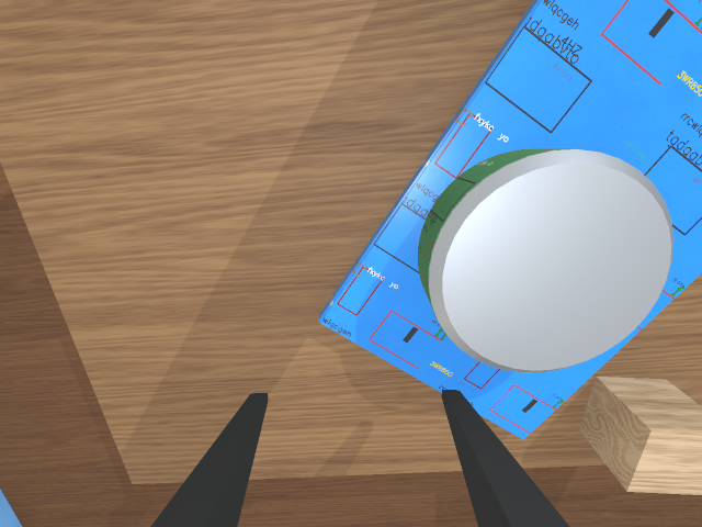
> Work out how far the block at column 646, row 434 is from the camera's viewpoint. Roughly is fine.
About 6 in
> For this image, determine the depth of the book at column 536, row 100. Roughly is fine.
About 5 in
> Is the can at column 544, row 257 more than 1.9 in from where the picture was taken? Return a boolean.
True
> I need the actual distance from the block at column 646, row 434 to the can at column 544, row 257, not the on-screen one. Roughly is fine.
About 4 in
